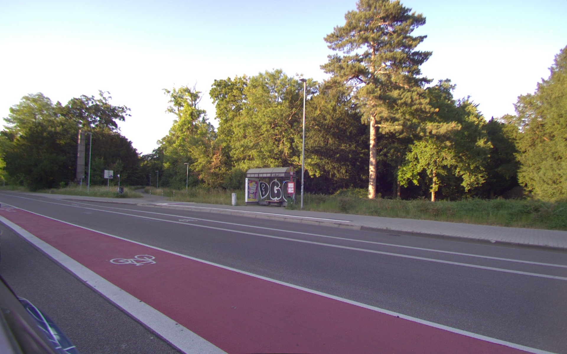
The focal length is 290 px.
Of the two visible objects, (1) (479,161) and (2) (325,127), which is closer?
(1) (479,161)

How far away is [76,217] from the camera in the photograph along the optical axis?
14016mm

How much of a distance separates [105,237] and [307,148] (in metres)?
39.8

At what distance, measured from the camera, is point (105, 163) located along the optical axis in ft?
189

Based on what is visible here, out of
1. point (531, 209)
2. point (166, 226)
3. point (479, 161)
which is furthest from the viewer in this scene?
point (479, 161)

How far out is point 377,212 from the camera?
16.5 meters

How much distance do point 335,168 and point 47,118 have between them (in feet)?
184

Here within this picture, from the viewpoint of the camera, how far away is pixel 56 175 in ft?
179

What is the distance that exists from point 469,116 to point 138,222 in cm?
4250

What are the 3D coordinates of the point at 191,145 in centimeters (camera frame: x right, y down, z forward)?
(-1176, -401, 3952)

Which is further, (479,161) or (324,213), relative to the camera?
(479,161)

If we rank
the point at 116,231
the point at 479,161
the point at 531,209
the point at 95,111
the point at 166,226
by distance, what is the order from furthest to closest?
the point at 95,111
the point at 479,161
the point at 531,209
the point at 166,226
the point at 116,231

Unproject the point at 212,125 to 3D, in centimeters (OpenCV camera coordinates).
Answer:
(-1460, -1073, 6453)

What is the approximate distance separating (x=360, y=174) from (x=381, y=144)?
6136 millimetres

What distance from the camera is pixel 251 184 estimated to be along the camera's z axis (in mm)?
23871

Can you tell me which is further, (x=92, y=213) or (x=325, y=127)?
(x=325, y=127)

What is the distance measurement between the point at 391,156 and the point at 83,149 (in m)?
56.0

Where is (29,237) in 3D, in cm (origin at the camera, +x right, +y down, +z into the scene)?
(-700, 167, 826)

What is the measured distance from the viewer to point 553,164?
29.9 metres

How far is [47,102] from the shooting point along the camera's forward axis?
6580 centimetres

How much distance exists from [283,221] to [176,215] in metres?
6.32

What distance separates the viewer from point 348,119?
157 feet

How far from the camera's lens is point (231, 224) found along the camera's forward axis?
40.8 feet
